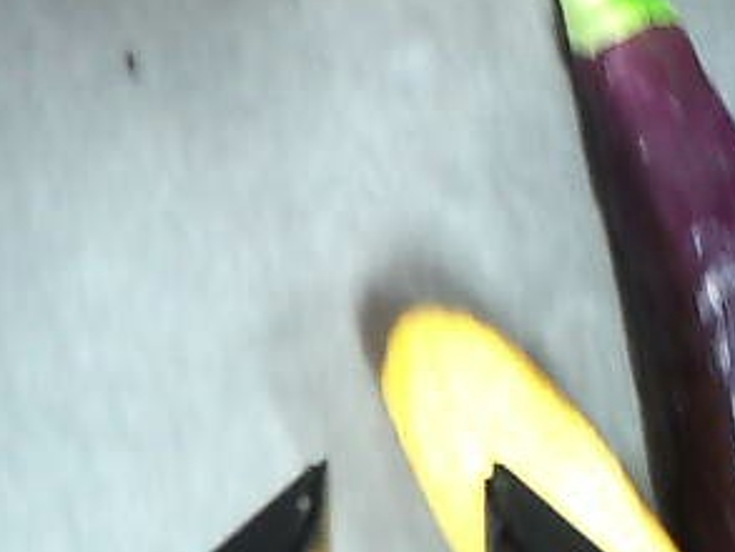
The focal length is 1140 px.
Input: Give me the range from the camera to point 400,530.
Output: Roughly 25.9 cm.
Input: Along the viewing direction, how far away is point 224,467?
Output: Roughly 24.4 cm.
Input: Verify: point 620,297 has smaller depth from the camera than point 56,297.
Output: Nope.
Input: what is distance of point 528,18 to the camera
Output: Roughly 25.8 cm.
